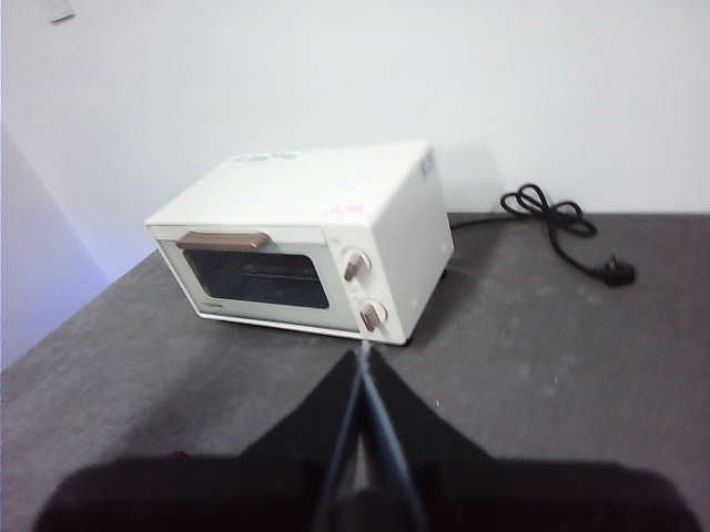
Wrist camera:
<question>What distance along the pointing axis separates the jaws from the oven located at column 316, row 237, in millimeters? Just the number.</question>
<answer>423</answer>
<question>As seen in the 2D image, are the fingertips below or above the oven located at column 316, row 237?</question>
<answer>below</answer>
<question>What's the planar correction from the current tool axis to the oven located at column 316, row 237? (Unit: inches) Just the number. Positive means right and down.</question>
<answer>[-2.1, 4.1]</answer>
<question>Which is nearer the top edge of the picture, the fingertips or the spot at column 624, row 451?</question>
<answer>the fingertips</answer>
